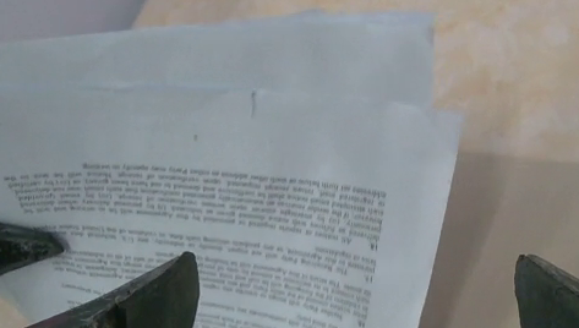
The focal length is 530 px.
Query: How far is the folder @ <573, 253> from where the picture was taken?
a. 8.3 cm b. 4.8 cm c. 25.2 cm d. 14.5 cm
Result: c.
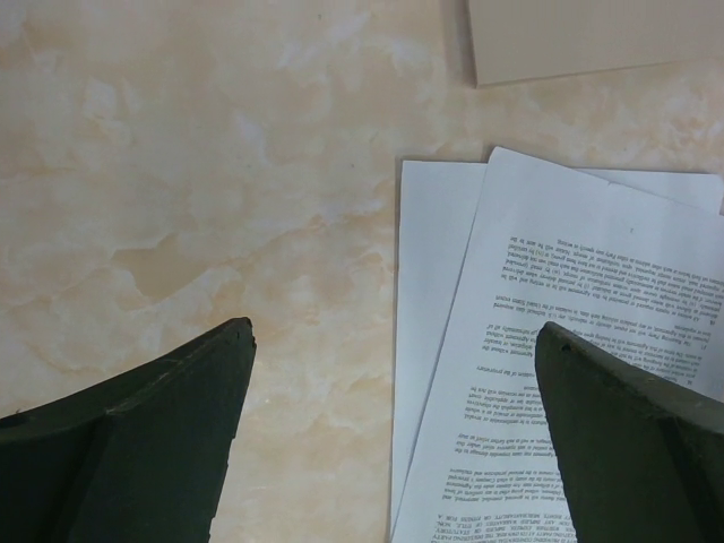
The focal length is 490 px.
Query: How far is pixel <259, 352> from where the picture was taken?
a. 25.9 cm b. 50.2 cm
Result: a.
